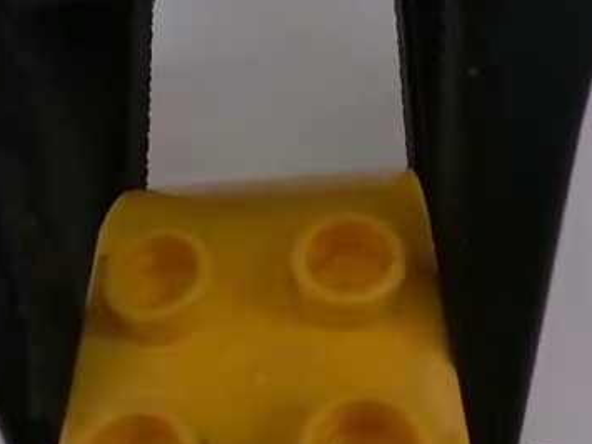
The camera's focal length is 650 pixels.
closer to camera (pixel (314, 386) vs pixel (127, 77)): Pixel (314, 386).
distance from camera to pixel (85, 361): 6 cm.
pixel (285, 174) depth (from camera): 14 cm.
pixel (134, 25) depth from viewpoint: 9 cm.
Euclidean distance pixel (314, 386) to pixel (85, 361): 2 cm.
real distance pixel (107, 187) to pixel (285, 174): 7 cm.
